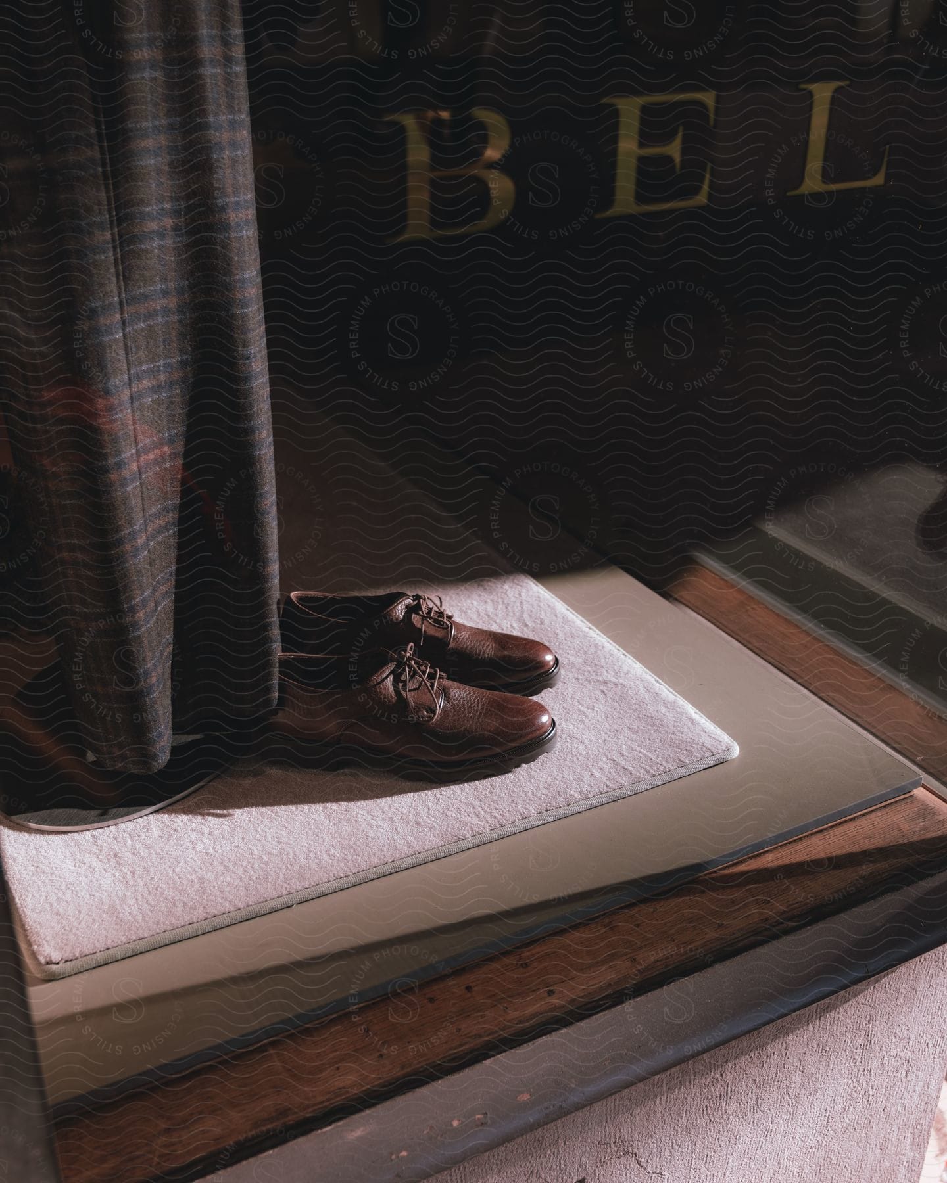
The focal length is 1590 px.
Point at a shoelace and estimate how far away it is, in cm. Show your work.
Pixel: (417, 680)
Edge pixels: (402, 649), (432, 721)
Apparent size = sqrt((432 - 402)^2 + (721 - 649)^2) = 78 px
Real size ≈ 7.7 cm
Distance from the camera = focal length * real size / apparent size = 1590 * 7.7 / 78 = 157.0 cm
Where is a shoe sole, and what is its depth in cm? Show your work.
Pixel: (404, 764)
Edge pixels: (260, 752), (550, 750)
Apparent size = sqrt((550 - 260)^2 + (752 - 750)^2) = 290 px
Real size ≈ 28.7 cm
Distance from the camera = focal length * real size / apparent size = 1590 * 28.7 / 290 = 157.4 cm
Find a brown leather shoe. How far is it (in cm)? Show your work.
Pixel: (402, 718)
Edge pixels: (282, 699), (554, 739)
Apparent size = sqrt((554 - 282)^2 + (739 - 699)^2) = 275 px
Real size ≈ 26.8 cm
Distance from the camera = focal length * real size / apparent size = 1590 * 26.8 / 275 = 155.0 cm
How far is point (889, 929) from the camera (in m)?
1.433
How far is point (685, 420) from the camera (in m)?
1.779
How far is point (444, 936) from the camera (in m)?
1.379
